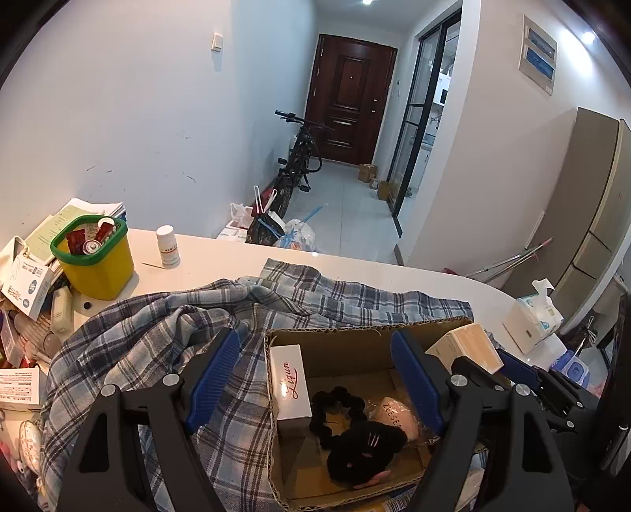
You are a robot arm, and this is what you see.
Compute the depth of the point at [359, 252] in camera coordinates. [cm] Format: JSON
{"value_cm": 182.7}

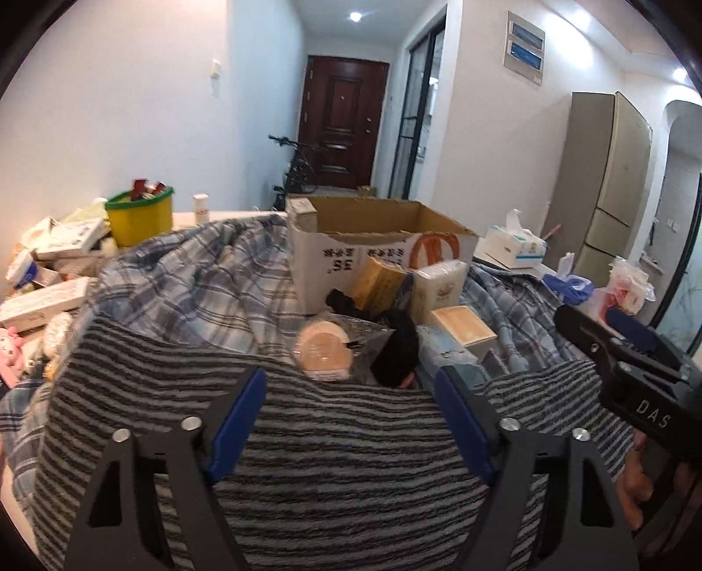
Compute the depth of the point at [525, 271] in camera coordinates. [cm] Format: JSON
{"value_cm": 50.2}

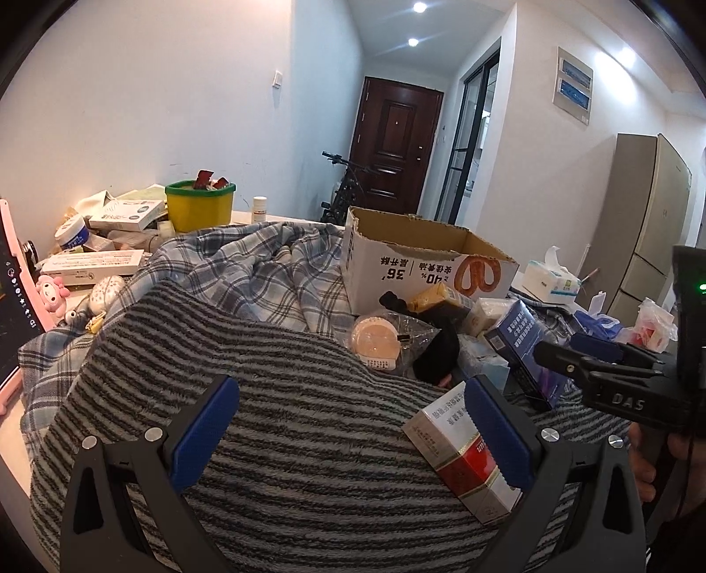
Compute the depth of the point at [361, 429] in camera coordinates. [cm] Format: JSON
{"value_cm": 13.9}

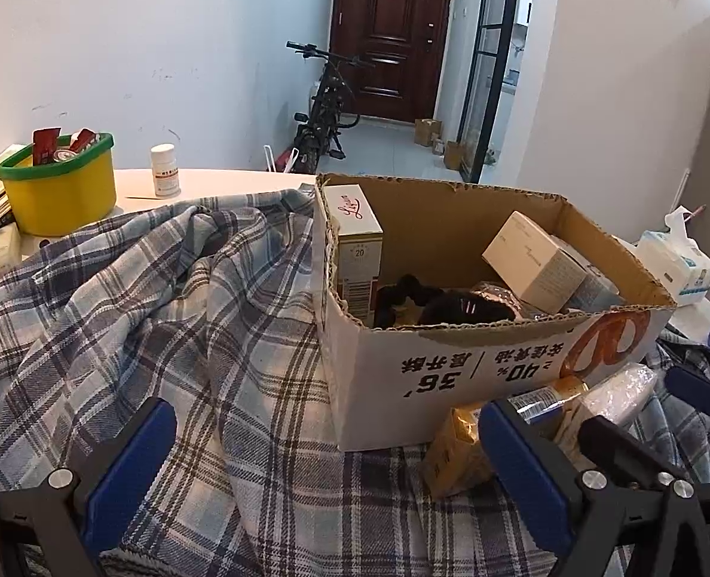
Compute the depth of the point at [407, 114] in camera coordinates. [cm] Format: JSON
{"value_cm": 373.9}

